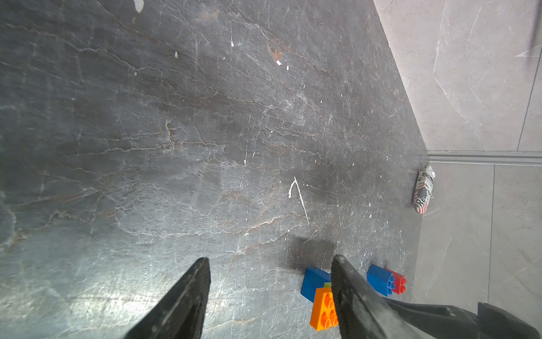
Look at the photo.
Along the depth axis, point (343, 110) lies beyond point (485, 314) by 5.9 inches.
From the lens, point (389, 124) is about 17.6 inches away.
The picture puts point (412, 270) at a depth of 25.6 inches.
Comparing point (162, 81) and point (289, 242), the smaller distance from the camera belongs to point (162, 81).
Relative to the camera, point (264, 135) sits at a depth of 7.9 inches.
The distance of point (389, 124) from point (412, 270) is about 20.5 inches.
From point (264, 135) to point (162, 81) it is 4.0 inches.
